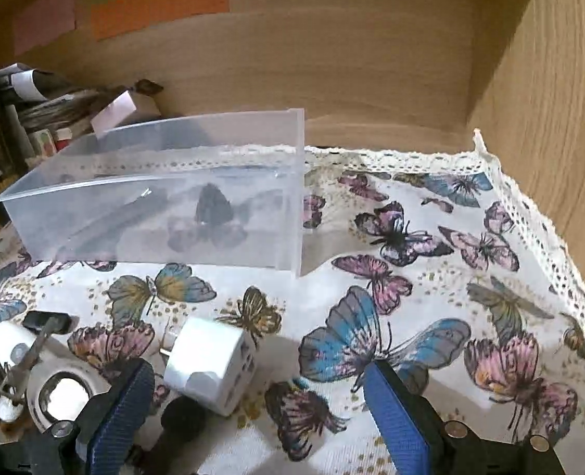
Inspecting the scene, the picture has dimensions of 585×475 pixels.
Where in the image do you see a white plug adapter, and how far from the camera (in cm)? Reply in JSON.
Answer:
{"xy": [208, 364], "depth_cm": 12.2}

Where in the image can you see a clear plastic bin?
(162, 208)

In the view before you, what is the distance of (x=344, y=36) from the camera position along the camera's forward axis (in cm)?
35.0

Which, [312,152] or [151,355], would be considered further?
[312,152]

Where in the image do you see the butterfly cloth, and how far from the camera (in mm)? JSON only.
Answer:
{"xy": [448, 333], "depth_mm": 147}

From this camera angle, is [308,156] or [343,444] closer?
[343,444]

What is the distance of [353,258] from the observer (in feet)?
0.74

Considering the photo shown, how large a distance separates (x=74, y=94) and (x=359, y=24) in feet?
1.20

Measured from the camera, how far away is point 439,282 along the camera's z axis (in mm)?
204

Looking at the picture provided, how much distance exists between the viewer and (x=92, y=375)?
0.11 m

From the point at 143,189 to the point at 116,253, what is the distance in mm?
70

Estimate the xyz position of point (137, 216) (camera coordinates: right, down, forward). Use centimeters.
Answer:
(-10.4, -1.7, 20.0)

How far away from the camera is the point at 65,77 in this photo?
0.38 meters

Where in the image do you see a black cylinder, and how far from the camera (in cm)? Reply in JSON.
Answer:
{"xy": [183, 418], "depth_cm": 12.7}

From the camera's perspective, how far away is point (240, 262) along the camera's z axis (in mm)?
219

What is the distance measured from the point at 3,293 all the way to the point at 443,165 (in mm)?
479

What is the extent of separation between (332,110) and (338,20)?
5.03 inches

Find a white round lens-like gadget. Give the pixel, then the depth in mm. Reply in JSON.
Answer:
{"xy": [58, 395], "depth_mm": 101}

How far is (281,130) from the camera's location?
0.33 metres

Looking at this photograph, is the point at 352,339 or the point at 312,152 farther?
the point at 312,152

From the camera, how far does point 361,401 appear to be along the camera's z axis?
0.454ft

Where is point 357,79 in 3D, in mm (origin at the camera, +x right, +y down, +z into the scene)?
(89, -209, 383)
